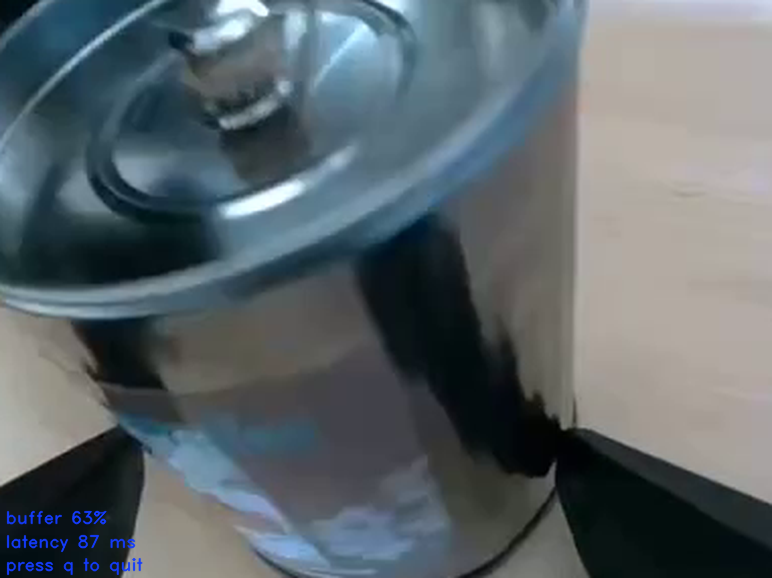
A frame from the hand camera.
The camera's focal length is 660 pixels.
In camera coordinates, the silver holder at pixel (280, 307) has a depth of six centimetres.
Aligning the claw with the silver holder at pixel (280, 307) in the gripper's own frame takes one centimetre left and four centimetres up.
